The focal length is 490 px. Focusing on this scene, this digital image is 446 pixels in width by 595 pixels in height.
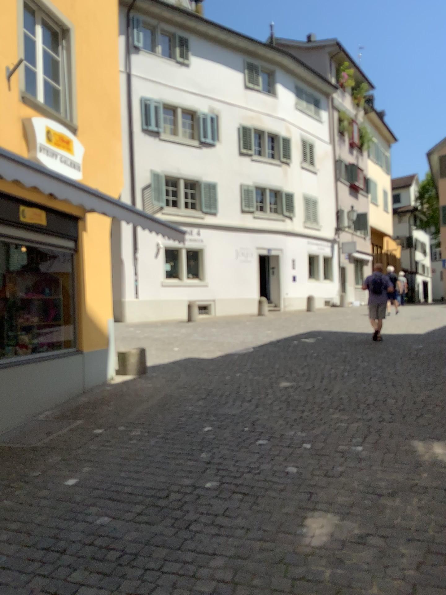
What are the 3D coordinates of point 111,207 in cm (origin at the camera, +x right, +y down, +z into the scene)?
(-103, -82, 448)

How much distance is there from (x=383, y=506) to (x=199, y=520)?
121 centimetres

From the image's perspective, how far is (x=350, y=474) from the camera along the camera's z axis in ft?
12.3

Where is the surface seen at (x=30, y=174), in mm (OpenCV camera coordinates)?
(-1358, -851, 3422)

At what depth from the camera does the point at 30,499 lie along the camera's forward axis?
11.8 ft

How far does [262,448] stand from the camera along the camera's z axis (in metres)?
4.39

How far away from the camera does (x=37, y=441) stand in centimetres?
500

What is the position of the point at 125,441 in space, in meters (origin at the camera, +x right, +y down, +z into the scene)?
(-0.97, 1.43, 4.80)

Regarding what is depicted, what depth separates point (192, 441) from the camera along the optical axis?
184 inches

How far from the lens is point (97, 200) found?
4.33m

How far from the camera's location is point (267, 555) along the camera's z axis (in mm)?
2725

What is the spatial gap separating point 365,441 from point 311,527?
164cm

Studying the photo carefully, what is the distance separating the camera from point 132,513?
330cm

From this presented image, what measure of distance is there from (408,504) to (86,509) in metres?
2.19

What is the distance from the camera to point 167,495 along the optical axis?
3557mm
